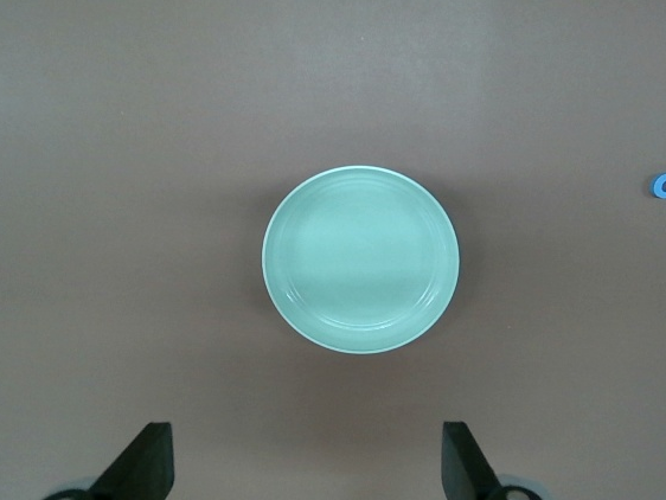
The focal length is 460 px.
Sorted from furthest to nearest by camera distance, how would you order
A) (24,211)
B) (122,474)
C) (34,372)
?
(34,372), (24,211), (122,474)

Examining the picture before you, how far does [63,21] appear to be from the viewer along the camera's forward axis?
17.55 inches

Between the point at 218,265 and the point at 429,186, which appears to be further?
the point at 218,265

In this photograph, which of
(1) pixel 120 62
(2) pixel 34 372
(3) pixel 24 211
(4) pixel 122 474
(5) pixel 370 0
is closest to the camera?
(4) pixel 122 474

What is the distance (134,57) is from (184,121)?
0.075 m

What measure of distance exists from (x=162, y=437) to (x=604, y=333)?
1.592ft

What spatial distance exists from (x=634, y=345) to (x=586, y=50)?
307 mm

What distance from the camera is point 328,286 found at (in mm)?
489

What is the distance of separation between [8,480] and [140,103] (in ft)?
1.725

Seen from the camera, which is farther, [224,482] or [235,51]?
[224,482]

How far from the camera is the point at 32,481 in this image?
59.6cm

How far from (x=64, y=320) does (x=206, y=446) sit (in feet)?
0.739

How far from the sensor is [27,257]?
1.685ft

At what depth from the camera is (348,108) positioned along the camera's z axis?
0.446 meters

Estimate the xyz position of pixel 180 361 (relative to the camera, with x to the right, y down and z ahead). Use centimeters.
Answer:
(-17.7, 13.0, 53.3)

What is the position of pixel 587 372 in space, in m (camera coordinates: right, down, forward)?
(0.279, 0.135, 0.496)

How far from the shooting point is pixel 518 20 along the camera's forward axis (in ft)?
1.358

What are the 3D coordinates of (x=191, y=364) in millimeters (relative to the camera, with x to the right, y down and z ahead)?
(-165, 133, 532)

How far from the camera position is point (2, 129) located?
478 millimetres

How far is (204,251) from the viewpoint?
49.5 centimetres

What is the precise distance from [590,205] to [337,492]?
44.2 cm

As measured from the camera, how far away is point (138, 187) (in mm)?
483

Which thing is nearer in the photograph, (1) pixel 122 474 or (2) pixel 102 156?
(1) pixel 122 474
